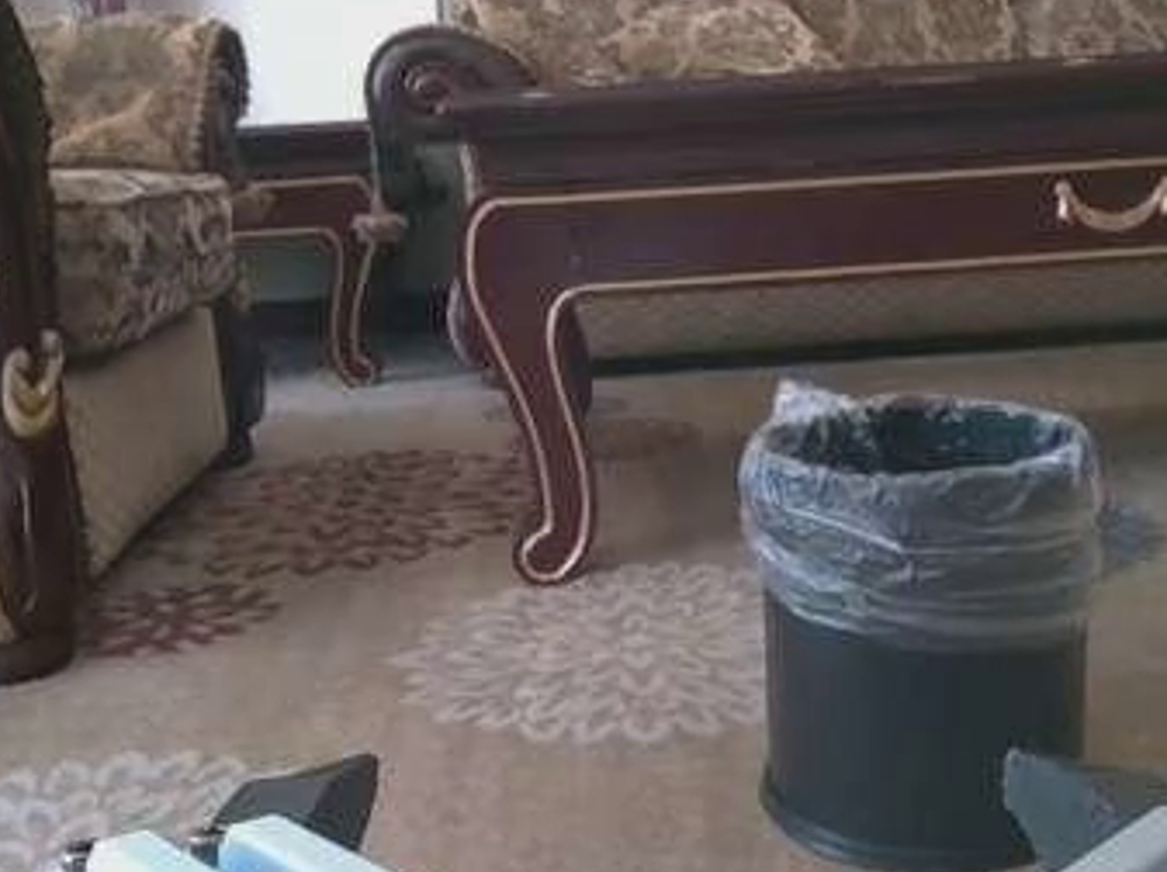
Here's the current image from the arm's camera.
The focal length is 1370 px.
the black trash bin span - 0.340 meters
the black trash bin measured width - 0.201 meters
